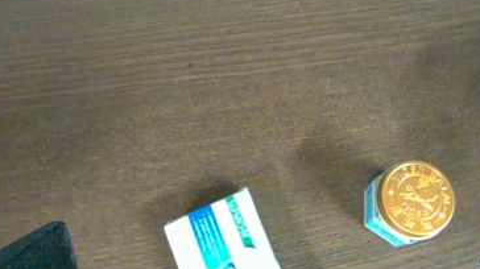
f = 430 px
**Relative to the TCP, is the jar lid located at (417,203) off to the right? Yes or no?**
yes

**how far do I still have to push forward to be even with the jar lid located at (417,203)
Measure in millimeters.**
104 mm along the approach axis.

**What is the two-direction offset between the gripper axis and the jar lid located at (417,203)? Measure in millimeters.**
It's 70 mm right and 77 mm down in the gripper's frame.

